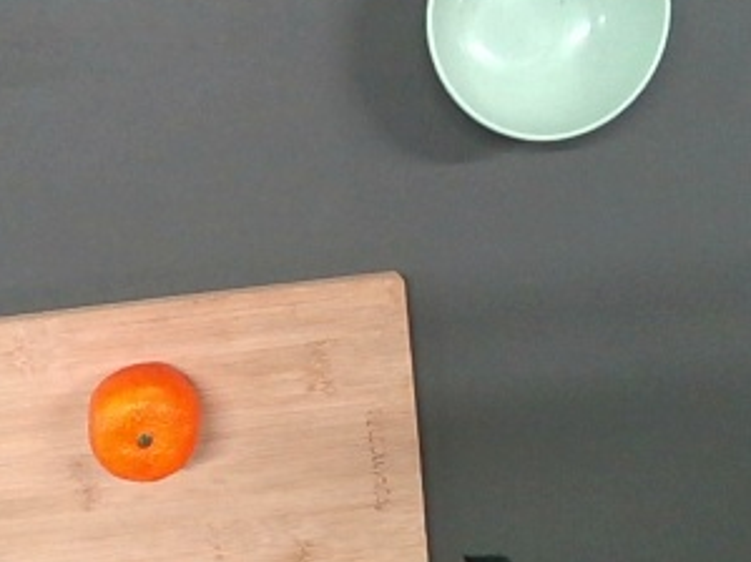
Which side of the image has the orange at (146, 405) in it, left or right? left
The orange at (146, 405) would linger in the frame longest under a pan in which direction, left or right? left
